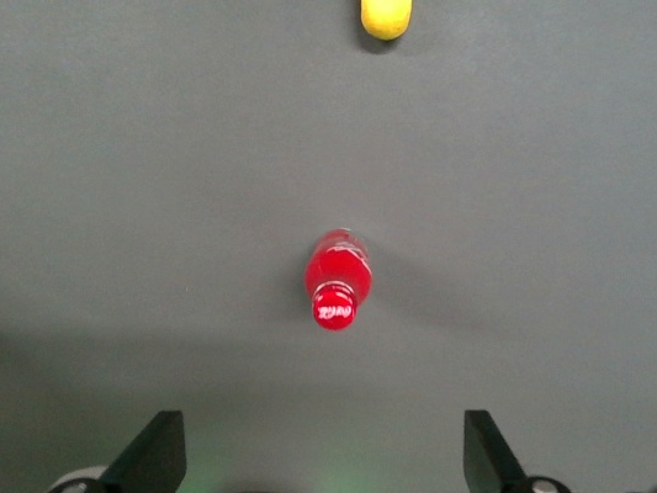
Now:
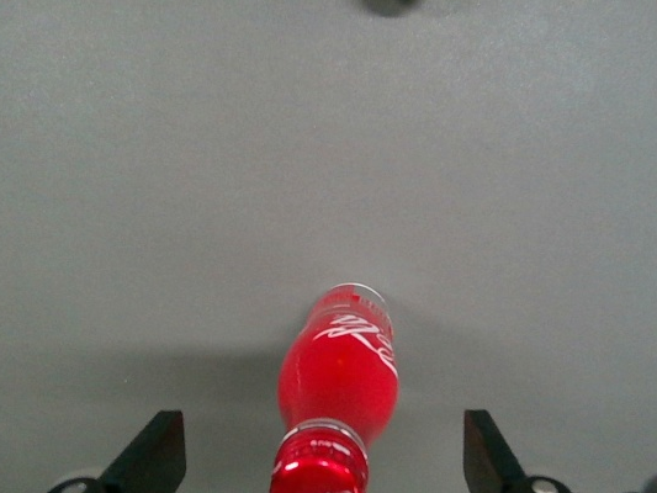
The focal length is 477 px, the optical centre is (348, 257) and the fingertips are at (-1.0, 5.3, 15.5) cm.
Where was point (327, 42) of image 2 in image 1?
[333, 68]
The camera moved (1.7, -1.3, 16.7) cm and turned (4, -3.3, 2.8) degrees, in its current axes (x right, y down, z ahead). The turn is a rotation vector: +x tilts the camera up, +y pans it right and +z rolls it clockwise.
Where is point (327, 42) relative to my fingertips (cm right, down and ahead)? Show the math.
In image 1: (333, 68)
Lens distortion: small
Without the rotation = (333, 68) rotated by (-4, 3.3, -2.8) degrees = (352, 106)
Disparity in y = 106 - 42 = 64 px
Pixels from centre = 106 - 257 = -151 px
Depth = (focal length × move down - pixels from centre × move ahead) / disparity = (477 × (-1.3) - (-151) × 16.7) / 64 = (-620.1 - (-2521.7)) / 64 = 1901.6 / 64 = 29.7 cm
Right of the camera = (x - centre x) × depth / focal length = (327 - 348) × 29.7 / 477 = -1.3 cm
Down from the camera = (y - centre y) × depth / focal length = (42 - 257) × 29.7 / 477 = -13.4 cm
Offset = (right, down, depth) - fingertips = (-1.3, -13.4, 29.7) - (-1.0, 5.3, 15.5) = (-0.3, -18.7, 14.2) cm
Would closing now pinch that exact spot? no
